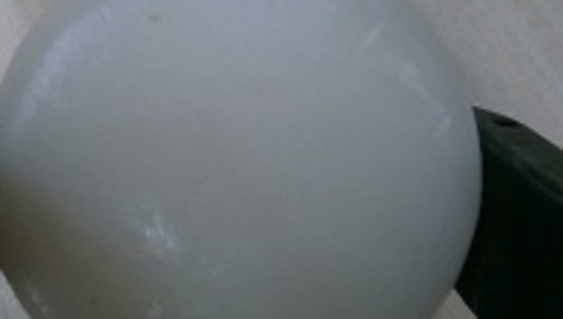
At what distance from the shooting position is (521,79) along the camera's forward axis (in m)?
0.134

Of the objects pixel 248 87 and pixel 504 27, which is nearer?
pixel 248 87

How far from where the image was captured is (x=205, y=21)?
0.072 m

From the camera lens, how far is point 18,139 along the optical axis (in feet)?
0.239

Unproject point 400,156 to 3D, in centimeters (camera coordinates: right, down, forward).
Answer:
(1.4, -0.1, 7.9)

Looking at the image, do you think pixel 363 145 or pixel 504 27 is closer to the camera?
pixel 363 145

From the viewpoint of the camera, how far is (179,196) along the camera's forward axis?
0.074m

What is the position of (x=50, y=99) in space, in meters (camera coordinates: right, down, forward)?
(-0.028, -0.007, 0.071)

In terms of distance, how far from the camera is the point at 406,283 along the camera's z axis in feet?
0.273

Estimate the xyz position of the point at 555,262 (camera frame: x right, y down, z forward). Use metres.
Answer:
(0.030, 0.011, 0.080)

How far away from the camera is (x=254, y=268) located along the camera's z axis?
0.077m

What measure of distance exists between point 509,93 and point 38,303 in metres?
0.099

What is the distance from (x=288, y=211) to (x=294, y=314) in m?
0.013

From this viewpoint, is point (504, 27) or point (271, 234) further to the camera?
point (504, 27)

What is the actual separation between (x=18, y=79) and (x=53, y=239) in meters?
0.021

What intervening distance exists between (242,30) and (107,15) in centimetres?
1.6

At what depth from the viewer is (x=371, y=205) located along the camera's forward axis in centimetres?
7.9

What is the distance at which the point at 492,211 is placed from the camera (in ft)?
0.300

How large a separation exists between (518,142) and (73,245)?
0.198ft

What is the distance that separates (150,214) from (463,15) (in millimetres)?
82

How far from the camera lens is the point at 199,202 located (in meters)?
0.075
